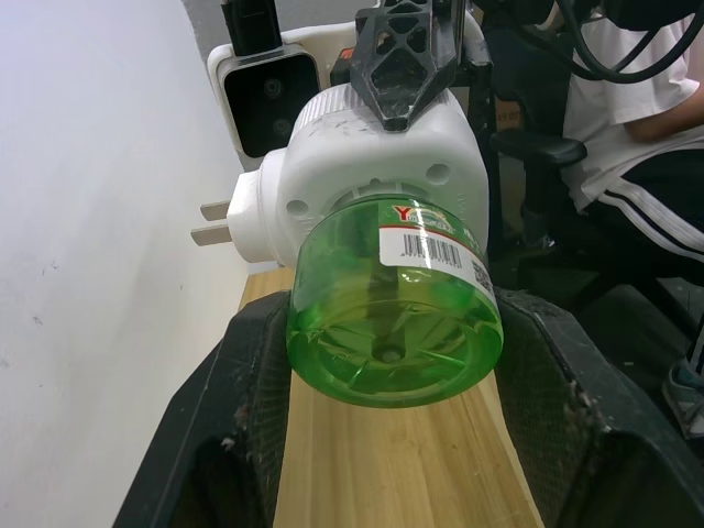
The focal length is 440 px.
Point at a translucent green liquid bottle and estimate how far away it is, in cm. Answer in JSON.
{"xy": [394, 323], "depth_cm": 7.9}
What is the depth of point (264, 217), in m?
0.12
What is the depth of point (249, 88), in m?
0.18
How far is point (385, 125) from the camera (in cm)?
9.6
